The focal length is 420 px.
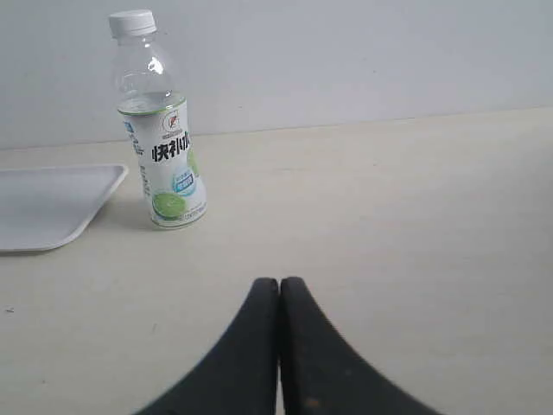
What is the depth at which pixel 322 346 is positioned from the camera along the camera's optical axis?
78mm

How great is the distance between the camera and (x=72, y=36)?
0.642m

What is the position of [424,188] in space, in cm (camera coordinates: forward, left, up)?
(50.7, -17.7, 0.3)

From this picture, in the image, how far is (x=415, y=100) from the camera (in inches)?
26.74

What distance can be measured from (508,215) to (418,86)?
28.9 cm

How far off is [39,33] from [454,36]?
0.613m

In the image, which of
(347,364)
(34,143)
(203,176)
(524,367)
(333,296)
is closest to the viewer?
(347,364)

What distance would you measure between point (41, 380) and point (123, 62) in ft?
0.931

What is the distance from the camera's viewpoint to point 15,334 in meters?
0.381

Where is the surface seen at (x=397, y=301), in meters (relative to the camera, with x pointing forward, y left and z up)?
(0.366, -0.104, -0.094)

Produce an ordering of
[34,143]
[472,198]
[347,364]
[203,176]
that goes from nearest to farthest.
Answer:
1. [347,364]
2. [472,198]
3. [203,176]
4. [34,143]

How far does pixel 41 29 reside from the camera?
63.8 centimetres

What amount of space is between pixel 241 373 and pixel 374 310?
31.3 cm

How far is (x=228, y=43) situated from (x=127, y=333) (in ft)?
1.446

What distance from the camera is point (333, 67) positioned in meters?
0.655

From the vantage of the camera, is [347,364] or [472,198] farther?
[472,198]

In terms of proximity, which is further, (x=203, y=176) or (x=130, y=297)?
(x=203, y=176)

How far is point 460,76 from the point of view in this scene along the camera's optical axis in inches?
25.87

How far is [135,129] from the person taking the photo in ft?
1.399

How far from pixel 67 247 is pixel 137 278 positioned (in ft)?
0.375

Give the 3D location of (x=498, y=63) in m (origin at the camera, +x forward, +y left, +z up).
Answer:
(0.645, -0.335, 0.192)

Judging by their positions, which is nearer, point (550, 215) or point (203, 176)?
point (550, 215)

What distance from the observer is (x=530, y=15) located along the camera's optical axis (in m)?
0.608
